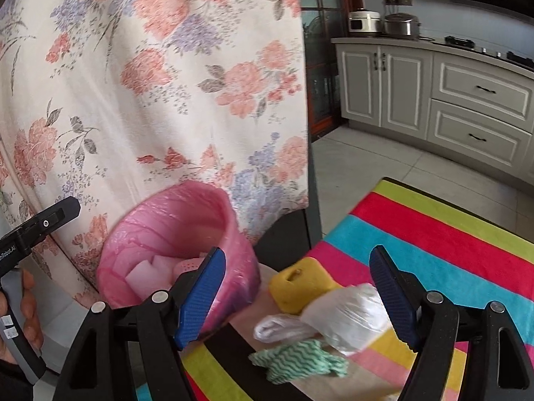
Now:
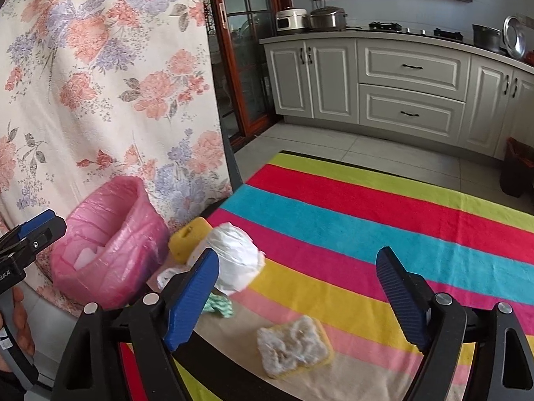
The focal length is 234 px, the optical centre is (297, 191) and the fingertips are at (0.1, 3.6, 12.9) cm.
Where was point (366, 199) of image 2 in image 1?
[476, 251]
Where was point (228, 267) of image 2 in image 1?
[361, 333]
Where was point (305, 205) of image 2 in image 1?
[421, 252]
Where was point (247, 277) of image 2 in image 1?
[373, 339]
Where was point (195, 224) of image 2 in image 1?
[306, 266]
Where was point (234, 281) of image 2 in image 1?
[361, 345]
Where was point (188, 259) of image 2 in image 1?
[301, 311]
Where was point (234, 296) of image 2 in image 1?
[353, 356]
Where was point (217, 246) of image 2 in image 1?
[354, 312]
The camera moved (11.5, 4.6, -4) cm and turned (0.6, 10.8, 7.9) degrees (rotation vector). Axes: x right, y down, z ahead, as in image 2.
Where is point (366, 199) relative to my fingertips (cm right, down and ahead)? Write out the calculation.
Match in image 1: (476, 251)
Lens distortion: too large to triangulate
Depth ~ 34.4 cm
Right of the camera ~ 10.5 cm
Down from the camera ~ 1.3 cm
From the fingertips = (right, down, depth) - fingertips = (10.5, 1.3, 34.4) - (0.1, 3.6, 12.9) = (10.4, -2.3, 21.5) cm
Between the fingers? no
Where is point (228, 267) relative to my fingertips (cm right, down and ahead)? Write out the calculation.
Match in image 1: (361, 333)
Lens distortion: too large to triangulate
Depth ~ 23.0 cm
Right of the camera ~ -7.3 cm
Down from the camera ~ 7.9 cm
From the fingertips = (right, down, depth) - fingertips = (-7.3, 7.9, 23.0) - (0.1, 3.6, 12.9) = (-7.4, 4.3, 10.1) cm
Between the fingers? no
